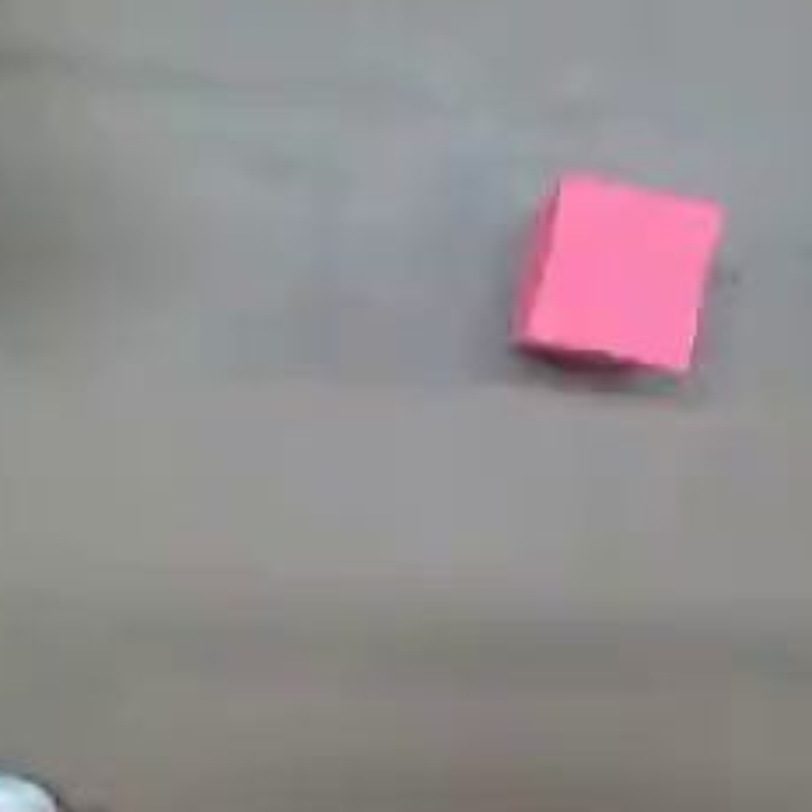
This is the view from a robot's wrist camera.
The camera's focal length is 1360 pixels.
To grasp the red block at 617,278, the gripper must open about 6.4 cm.
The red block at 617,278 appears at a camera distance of 49.4 cm.
